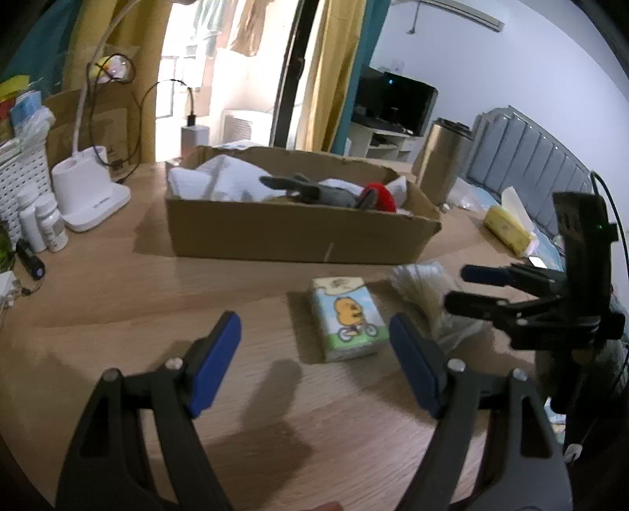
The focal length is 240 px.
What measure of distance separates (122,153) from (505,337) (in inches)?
24.14

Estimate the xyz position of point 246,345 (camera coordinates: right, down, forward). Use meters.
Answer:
(-0.046, 0.064, 0.155)

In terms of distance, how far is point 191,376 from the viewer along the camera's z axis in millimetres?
65

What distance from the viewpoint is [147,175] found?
12.27 inches

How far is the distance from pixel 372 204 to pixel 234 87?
2.513 metres

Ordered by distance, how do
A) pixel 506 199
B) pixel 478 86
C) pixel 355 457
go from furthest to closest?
pixel 478 86 → pixel 506 199 → pixel 355 457

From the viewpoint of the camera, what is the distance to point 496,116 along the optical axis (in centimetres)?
133.5

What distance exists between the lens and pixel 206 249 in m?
0.200

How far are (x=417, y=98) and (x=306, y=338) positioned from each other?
195.0 cm

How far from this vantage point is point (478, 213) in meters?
0.464

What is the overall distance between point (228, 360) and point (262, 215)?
11.5cm

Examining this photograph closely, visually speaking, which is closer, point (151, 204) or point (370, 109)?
point (151, 204)

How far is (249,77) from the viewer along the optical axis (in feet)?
6.035

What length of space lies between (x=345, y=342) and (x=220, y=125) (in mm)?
2628

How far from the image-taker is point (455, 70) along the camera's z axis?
4.350 ft

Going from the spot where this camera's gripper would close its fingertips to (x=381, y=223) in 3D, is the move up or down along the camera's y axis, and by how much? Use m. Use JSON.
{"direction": "up", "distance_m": 0.061}

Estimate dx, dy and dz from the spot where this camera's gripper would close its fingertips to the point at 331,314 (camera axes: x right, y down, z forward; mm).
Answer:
(13, 7, 30)

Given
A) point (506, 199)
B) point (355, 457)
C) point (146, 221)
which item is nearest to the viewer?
point (355, 457)

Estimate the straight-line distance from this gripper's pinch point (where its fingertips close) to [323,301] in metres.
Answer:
0.040

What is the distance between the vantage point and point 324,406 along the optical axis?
0.132m

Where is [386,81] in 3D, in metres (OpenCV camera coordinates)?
(0.583, -1.367, 1.484)

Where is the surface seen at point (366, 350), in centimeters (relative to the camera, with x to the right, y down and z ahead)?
(3.8, 6.8, 15.7)

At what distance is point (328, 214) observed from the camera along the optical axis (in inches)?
7.34

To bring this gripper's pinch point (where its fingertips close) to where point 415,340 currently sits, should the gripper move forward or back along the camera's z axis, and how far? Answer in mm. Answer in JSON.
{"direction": "back", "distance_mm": 44}

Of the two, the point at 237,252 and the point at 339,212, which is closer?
the point at 339,212

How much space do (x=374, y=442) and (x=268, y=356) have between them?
0.306ft

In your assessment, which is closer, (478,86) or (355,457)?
(355,457)
